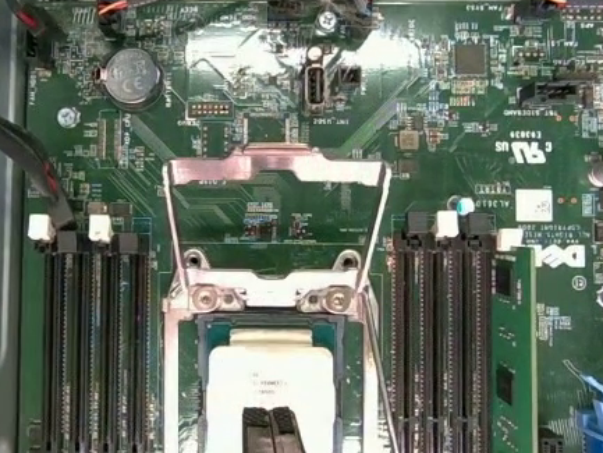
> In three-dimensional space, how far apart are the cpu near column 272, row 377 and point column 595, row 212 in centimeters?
12.9 cm
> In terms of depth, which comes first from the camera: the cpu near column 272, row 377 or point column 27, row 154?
Point column 27, row 154
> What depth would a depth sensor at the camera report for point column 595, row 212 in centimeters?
20.8 cm
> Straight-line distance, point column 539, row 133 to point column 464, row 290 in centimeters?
6.4 cm
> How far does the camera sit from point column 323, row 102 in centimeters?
18.7 cm
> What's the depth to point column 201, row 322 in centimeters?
19.2 cm
